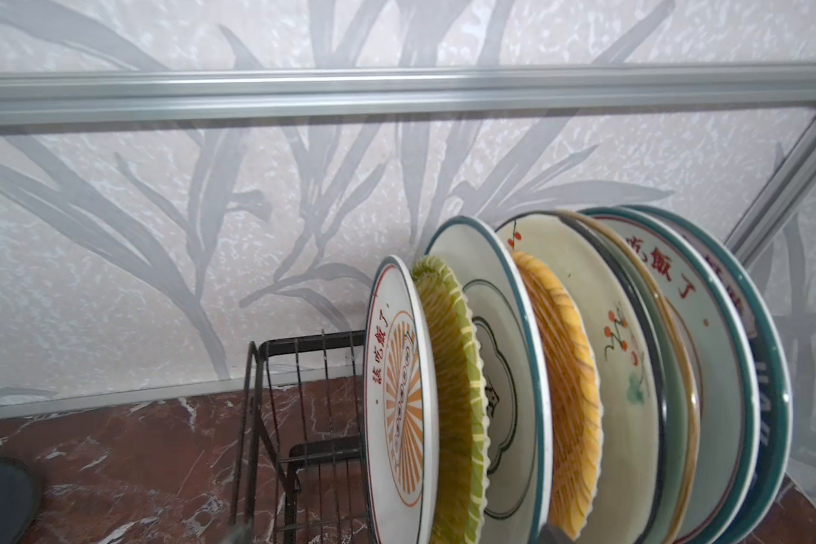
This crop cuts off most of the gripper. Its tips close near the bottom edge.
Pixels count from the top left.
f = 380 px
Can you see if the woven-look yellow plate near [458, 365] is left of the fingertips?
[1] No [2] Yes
1
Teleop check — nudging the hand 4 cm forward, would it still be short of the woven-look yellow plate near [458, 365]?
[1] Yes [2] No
1
